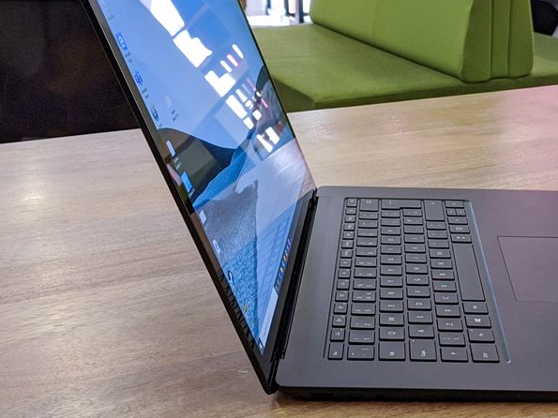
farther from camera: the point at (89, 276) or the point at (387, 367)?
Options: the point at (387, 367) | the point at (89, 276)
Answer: the point at (89, 276)
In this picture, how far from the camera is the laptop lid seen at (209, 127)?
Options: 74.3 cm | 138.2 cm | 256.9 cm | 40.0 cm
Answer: 74.3 cm
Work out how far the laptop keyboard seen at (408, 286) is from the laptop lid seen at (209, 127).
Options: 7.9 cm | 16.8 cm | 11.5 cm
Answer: 16.8 cm
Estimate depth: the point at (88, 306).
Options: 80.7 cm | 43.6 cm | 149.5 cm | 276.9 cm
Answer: 80.7 cm
